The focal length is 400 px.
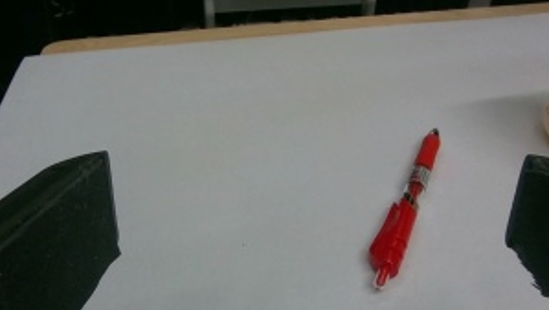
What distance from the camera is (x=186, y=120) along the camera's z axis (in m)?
0.30

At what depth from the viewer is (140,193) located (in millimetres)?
237

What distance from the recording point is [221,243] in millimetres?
208

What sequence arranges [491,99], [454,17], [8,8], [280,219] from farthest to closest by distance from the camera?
1. [8,8]
2. [454,17]
3. [491,99]
4. [280,219]

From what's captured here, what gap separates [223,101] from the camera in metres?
0.33

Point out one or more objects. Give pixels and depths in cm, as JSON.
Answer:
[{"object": "pen", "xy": [403, 208], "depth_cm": 21.6}]

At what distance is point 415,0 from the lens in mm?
2382

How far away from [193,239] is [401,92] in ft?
0.75

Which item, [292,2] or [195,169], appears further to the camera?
[292,2]

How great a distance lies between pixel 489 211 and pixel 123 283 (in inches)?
7.93

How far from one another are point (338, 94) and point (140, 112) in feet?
0.54

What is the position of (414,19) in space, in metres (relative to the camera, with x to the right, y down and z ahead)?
(0.203, -0.197, 0.576)

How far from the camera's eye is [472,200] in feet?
0.78

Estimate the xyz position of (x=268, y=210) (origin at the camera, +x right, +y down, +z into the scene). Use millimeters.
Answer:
(-3, 31, 228)

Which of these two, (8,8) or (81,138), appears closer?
(81,138)

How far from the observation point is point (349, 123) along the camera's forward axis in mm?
303

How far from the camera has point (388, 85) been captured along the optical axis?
0.36 m

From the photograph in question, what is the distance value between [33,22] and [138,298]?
50.08 inches
